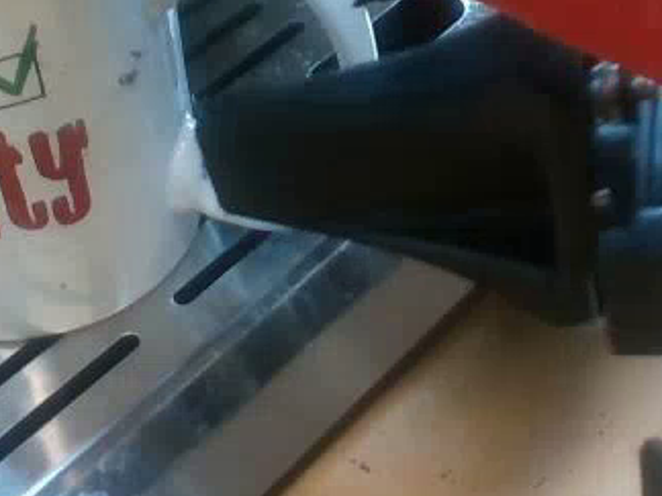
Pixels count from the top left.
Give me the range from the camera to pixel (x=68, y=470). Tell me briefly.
0.242 m, roughly.

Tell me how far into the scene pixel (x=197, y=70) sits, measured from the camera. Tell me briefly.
Around 0.328 m.

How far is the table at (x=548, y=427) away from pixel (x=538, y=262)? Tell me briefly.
Around 0.133 m.

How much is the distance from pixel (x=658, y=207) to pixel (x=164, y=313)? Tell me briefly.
approx 0.131 m

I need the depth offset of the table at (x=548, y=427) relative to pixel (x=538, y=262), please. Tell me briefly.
0.124 m behind.

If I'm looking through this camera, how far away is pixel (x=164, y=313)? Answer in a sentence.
It's roughly 0.269 m from the lens.

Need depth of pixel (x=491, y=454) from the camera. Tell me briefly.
Looks like 0.305 m.

